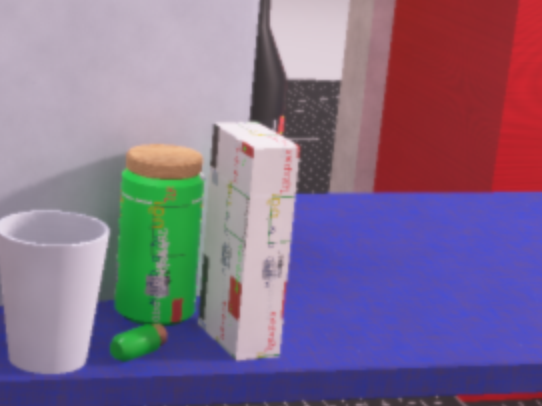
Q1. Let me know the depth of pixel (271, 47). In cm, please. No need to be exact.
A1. 129

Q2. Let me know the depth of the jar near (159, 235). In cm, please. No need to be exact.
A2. 112

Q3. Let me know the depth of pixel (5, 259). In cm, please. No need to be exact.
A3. 101

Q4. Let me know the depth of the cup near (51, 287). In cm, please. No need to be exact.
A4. 100

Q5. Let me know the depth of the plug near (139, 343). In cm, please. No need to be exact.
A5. 107

